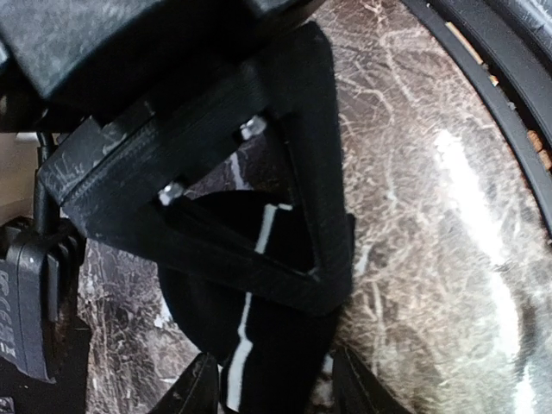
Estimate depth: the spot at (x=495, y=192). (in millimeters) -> 84
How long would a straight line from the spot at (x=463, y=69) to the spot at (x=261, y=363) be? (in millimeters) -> 146
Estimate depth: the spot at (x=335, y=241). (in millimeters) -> 80
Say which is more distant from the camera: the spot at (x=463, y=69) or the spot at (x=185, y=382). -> spot at (x=463, y=69)
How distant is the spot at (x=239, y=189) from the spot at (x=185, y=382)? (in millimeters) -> 87
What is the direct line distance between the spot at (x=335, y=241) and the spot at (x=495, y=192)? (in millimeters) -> 64
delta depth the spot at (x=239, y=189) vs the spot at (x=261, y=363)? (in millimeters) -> 31
